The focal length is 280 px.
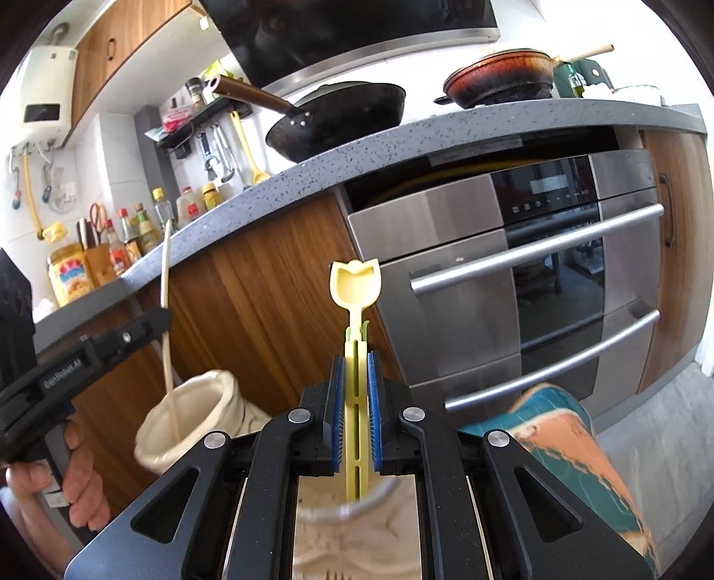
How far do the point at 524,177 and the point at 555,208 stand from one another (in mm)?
68

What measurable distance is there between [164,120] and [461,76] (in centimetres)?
101.8

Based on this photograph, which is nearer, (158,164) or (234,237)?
(234,237)

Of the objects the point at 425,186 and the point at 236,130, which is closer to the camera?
the point at 425,186

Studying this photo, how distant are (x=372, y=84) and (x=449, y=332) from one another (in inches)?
19.34

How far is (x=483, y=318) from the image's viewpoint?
379mm

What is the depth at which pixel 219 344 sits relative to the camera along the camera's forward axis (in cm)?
44.6

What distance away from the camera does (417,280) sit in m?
0.33

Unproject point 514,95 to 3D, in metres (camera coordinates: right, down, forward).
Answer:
(0.353, -0.447, 0.418)

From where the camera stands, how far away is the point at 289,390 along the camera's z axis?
0.46 meters

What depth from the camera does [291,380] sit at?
454 millimetres

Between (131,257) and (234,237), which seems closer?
(234,237)

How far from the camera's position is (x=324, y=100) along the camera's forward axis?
0.43 metres

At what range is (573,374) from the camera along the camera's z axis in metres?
0.39

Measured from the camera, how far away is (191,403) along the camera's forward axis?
15.3cm

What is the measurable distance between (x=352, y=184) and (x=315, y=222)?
0.246 feet

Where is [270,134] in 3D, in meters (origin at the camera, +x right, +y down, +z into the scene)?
(-0.194, -0.357, 0.515)

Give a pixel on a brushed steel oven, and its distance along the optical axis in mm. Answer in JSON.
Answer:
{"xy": [513, 277], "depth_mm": 351}
